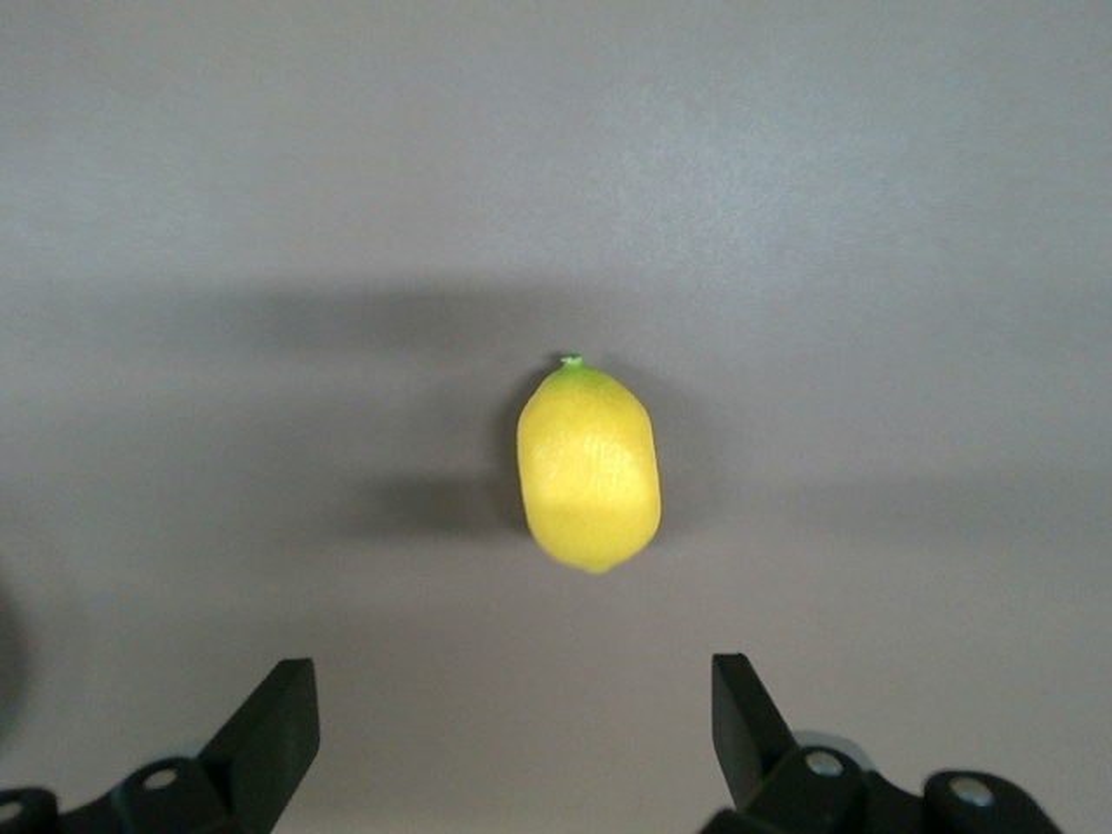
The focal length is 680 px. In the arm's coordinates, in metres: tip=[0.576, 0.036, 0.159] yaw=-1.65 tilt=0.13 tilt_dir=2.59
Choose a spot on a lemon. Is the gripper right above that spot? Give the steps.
Lemon: at (589, 466)
Spot straight below the gripper: (546, 508)
Error right in the picture ≈ 0.018 m
Error up in the picture ≈ 0.018 m
Picture right, in the arm's axes = (cos(yaw), sin(yaw)) = (cos(-1.65), sin(-1.65)) = (-0.079, -0.997)
Picture up, in the arm's axes = (-sin(yaw), cos(yaw)) = (0.997, -0.079)
Move = error right * picture right + error up * picture up = 0.018 * (-0.079, -0.997) + 0.018 * (0.997, -0.079) = (0.017, -0.019) m
Goal = tip + move = (0.576, 0.036) + (0.017, -0.019) = (0.593, 0.017) m
Distance to move = sqrt(0.017^2 + (-0.019)^2) = 0.025 m
Lined up (within 0.02 m)? 0.025 >= 0.02, so no
